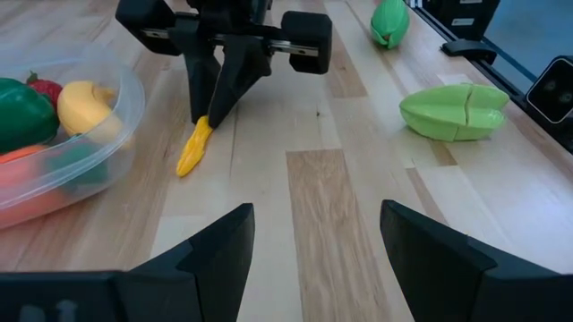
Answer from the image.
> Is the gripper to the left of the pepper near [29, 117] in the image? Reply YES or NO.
NO
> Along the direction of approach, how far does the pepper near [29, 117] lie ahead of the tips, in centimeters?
about 10.7 cm
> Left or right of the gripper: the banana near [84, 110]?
left
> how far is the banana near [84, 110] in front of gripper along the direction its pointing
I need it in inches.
about 4.8 in
